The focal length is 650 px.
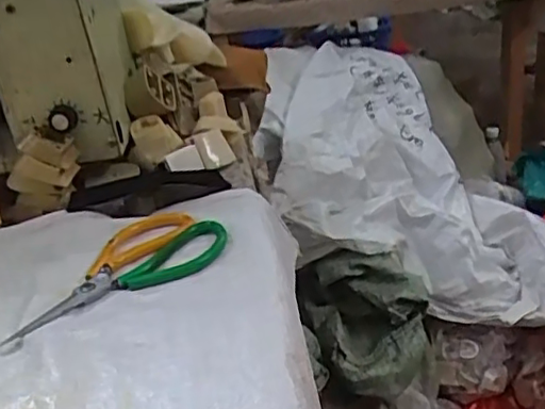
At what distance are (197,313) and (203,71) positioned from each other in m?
0.503

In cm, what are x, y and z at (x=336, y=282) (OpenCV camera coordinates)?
(10.0, 12.1, 101.0)

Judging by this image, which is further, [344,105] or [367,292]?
[344,105]

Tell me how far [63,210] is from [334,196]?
597mm

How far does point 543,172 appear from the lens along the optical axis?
1.376 m

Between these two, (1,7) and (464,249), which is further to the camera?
(464,249)

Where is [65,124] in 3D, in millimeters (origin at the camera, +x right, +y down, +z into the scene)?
(-201, -78, 640)

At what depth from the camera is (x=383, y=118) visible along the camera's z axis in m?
1.360

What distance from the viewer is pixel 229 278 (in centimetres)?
51.5

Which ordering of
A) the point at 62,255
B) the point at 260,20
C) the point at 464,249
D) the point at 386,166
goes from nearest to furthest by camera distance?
1. the point at 62,255
2. the point at 464,249
3. the point at 386,166
4. the point at 260,20

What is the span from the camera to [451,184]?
4.289ft

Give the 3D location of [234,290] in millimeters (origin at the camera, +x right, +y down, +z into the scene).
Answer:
(-29, 65, 499)

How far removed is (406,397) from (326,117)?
542 mm

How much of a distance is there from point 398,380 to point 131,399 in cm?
68.7

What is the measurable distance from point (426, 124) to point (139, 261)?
3.261ft

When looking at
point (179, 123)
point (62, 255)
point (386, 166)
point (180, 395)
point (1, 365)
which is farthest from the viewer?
point (386, 166)

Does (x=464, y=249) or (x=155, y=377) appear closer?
(x=155, y=377)

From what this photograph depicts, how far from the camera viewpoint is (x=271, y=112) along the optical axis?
122.1 centimetres

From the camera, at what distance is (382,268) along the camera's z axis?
3.418ft

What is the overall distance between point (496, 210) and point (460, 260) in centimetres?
17.5

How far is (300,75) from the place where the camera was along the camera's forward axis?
1439 millimetres

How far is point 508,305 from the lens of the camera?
112.8 centimetres

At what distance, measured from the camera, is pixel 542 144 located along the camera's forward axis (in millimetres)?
2743
